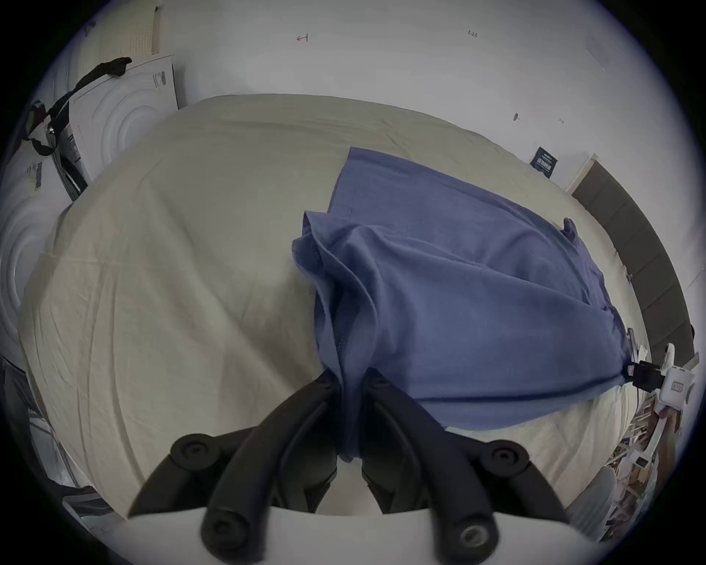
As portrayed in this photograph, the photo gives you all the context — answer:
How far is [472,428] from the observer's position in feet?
0.407

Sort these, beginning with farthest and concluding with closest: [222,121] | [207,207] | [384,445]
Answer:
1. [222,121]
2. [207,207]
3. [384,445]

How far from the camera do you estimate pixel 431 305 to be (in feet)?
0.504

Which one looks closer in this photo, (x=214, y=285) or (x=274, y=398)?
(x=274, y=398)

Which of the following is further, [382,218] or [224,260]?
[382,218]

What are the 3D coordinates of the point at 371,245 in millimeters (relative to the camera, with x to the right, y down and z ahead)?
(14, -30, 161)

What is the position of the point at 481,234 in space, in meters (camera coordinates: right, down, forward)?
(0.152, -0.058, 0.213)

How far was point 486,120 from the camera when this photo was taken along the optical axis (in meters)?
0.616

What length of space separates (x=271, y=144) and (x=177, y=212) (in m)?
0.172

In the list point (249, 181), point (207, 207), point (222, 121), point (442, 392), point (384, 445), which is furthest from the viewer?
point (222, 121)

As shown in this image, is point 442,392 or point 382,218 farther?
point 382,218

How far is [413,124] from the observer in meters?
0.438

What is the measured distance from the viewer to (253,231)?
0.164m

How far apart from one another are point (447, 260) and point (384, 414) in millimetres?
135

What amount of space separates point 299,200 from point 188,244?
0.378ft

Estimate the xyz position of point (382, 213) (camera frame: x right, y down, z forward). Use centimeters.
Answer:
(2.9, -7.0, 19.9)

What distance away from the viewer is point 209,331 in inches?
4.70

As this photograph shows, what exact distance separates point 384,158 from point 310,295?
228 millimetres

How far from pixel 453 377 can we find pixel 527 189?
0.547m

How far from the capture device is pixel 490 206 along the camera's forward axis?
0.822 feet

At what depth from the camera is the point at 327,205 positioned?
192 mm

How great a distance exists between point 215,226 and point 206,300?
3.03 inches

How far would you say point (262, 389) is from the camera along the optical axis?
10.9 centimetres
